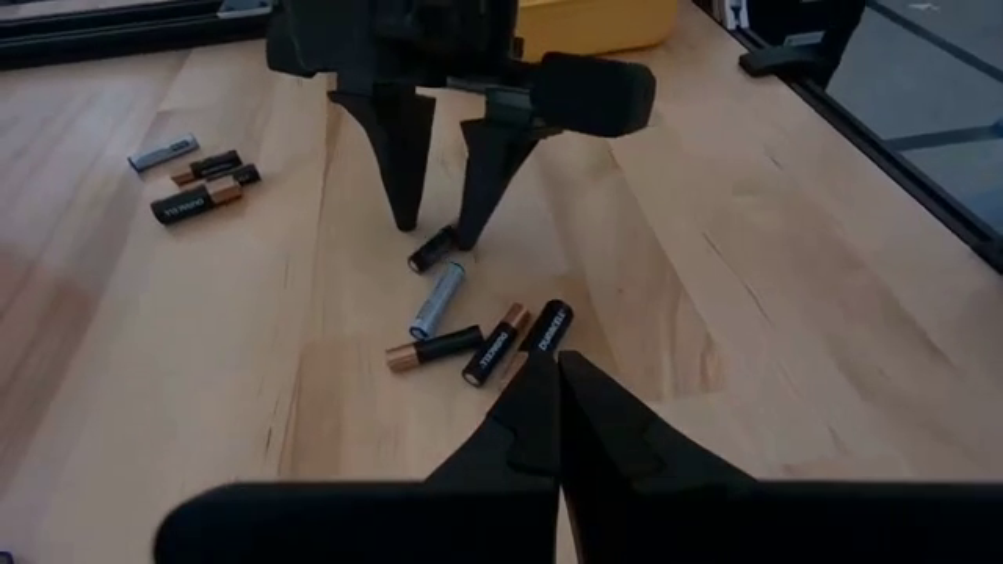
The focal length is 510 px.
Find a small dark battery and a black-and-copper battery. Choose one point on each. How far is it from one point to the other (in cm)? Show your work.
Small dark battery: pixel (436, 248), depth ≈ 26.4 cm
Black-and-copper battery: pixel (513, 323), depth ≈ 22.8 cm
Gap in the image plane ≈ 5.4 cm
Depth gap = 26.4 - 22.8 = 3.6 cm
Distance = √(gap in the image plane² + depth gap²) = √(5.4² + 3.6²) = 6.5 cm
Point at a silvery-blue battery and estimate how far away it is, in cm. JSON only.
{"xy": [447, 284], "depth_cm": 25.0}
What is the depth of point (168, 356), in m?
0.238
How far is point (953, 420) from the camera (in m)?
0.196
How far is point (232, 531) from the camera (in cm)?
3.6
